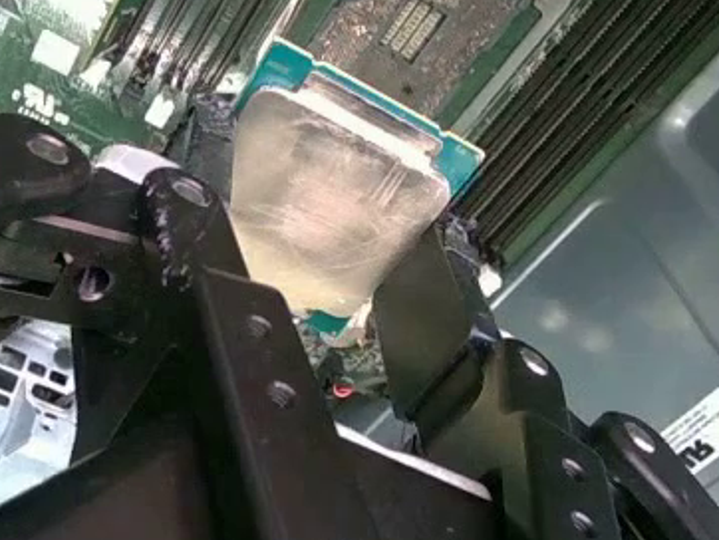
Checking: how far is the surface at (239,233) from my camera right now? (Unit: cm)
14.9 cm.
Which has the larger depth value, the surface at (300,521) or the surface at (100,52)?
The surface at (100,52).
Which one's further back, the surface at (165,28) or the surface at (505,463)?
The surface at (165,28).
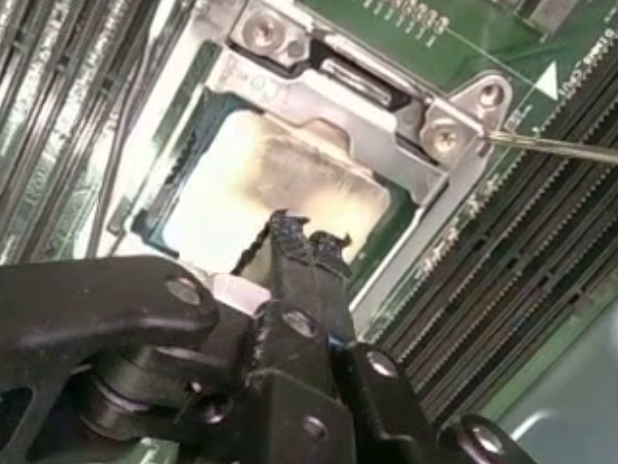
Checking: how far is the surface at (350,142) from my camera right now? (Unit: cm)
17.4 cm.
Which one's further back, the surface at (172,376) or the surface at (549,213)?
The surface at (549,213).
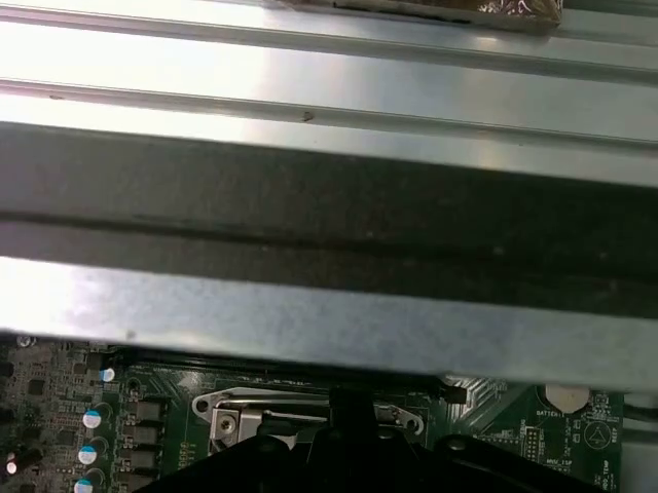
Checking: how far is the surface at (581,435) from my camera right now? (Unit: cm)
18.3 cm.
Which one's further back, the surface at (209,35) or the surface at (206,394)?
The surface at (209,35).
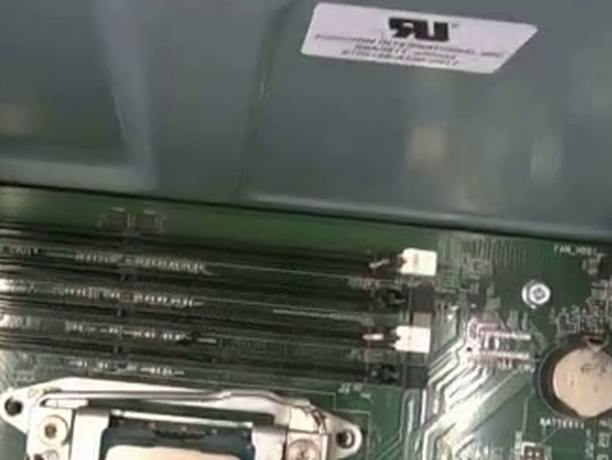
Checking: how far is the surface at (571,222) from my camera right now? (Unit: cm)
22.0 cm.
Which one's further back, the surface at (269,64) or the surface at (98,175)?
The surface at (98,175).
